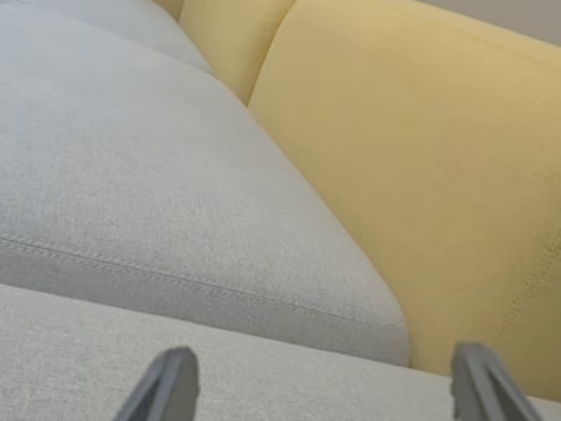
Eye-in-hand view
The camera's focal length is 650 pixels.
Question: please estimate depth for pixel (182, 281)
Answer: 59.1 cm.

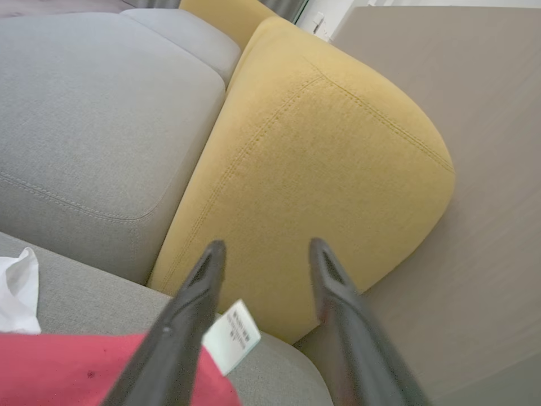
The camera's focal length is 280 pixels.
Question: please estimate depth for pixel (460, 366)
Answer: 30.4 cm.

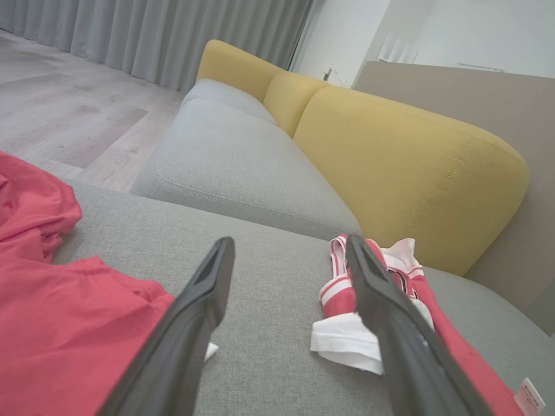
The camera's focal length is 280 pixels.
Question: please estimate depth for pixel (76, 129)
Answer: 141.8 cm.

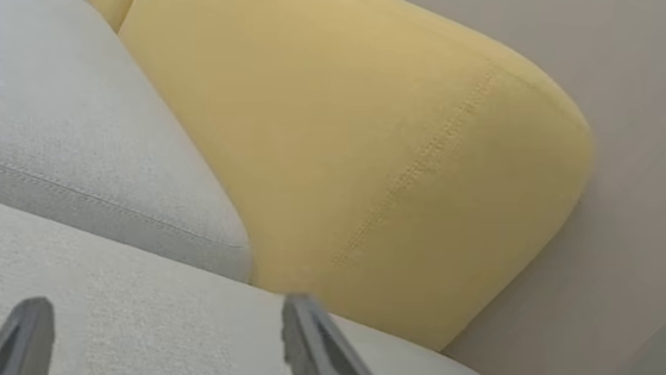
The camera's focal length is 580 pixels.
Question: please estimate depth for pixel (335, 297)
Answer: 73.1 cm.

